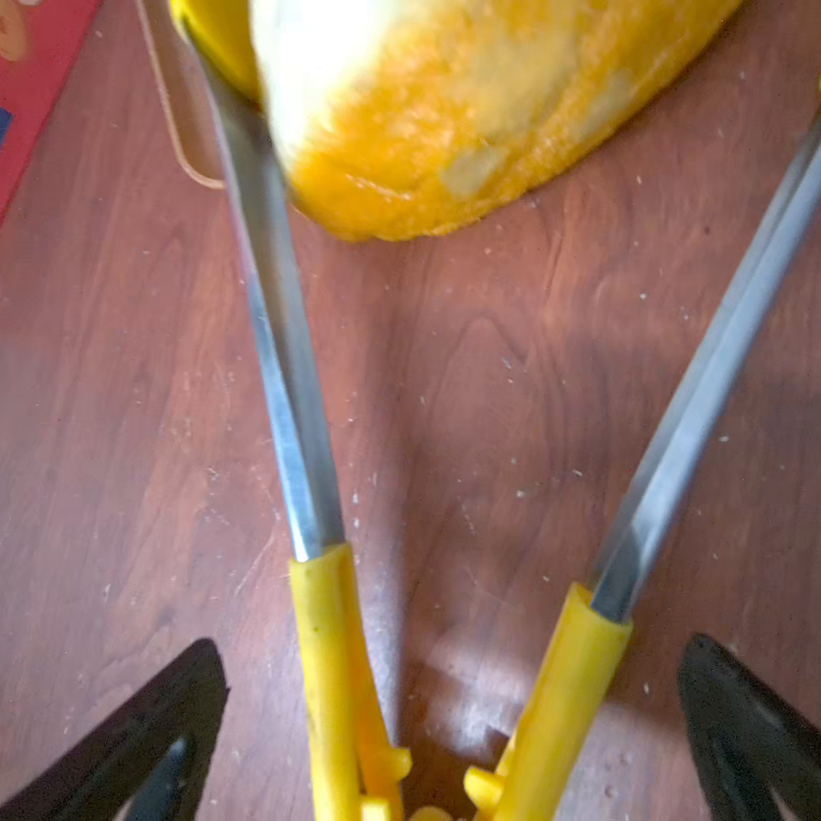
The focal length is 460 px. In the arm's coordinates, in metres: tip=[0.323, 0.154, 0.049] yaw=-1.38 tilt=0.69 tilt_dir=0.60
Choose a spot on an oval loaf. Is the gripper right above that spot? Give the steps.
Oval loaf: pixel (459, 107)
Going straight down, the gripper lands at: (499, 619)
Offset right in the image ≈ 0.002 m
Offset up in the image ≈ 0.113 m
Image right, in the arm's axes = (cos(yaw), sin(yaw)) = (cos(-1.38), sin(-1.38)) = (0.190, -0.982)
Image up, in the arm's axes = (-sin(yaw), cos(yaw)) = (0.982, 0.190)
Move = offset right · image right + offset up · image up = 0.002 · (0.190, -0.982) + 0.113 · (0.982, 0.190) = (0.111, 0.020) m
New position = tip + move = (0.323, 0.154) + (0.111, 0.020) = (0.434, 0.174) m
Length of the move = √(0.111² + 0.020²) = 0.113 m
Lined up (within 0.02 m)? 0.113 ≥ 0.02, so no
